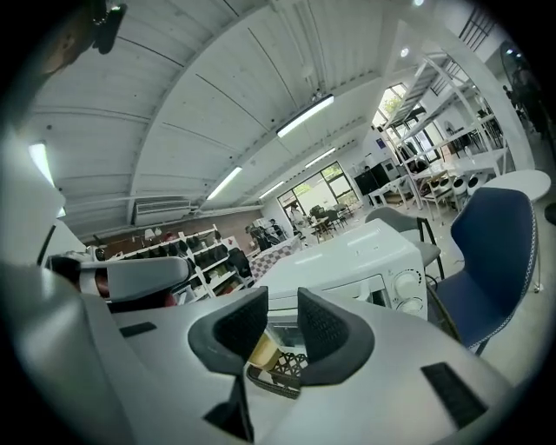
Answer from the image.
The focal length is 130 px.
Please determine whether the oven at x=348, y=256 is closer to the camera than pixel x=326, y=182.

Yes.

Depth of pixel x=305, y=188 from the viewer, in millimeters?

4788 mm.

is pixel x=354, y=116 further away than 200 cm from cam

Yes.

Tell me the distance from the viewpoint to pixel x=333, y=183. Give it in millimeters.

4565 mm.

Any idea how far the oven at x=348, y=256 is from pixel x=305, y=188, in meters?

4.797 m.

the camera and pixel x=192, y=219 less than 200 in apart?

Yes.

